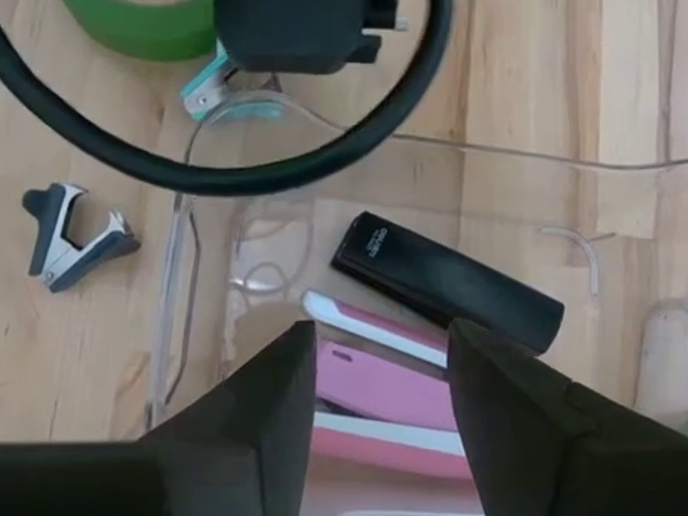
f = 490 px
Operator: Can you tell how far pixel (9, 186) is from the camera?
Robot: 10.7 inches
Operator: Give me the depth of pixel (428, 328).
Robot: 10.8 inches
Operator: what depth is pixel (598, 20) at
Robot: 13.5 inches
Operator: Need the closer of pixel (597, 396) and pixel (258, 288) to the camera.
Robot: pixel (597, 396)
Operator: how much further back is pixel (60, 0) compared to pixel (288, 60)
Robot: 5.4 inches
